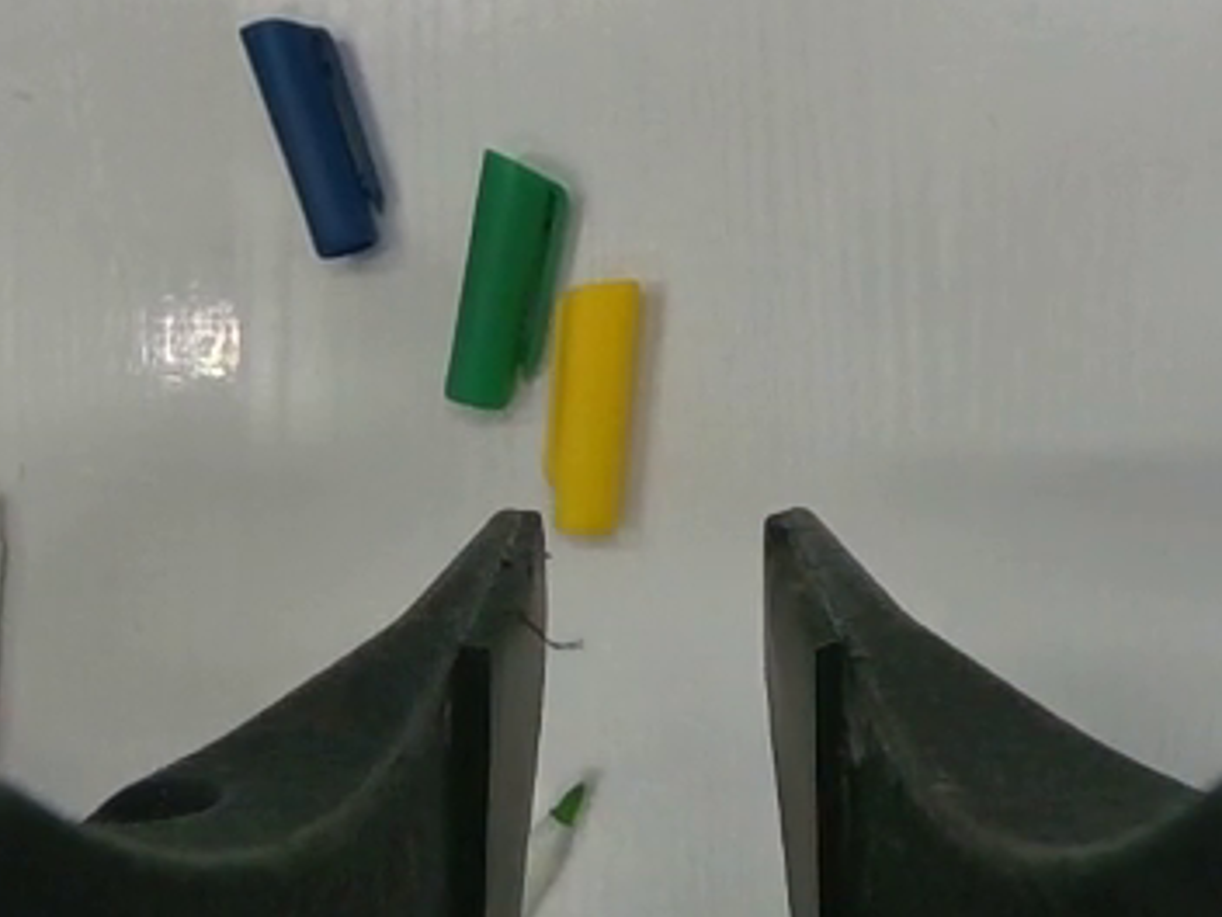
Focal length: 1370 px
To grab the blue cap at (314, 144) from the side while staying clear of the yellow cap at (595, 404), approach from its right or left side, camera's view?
left
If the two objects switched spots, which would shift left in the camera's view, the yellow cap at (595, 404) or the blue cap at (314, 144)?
the yellow cap
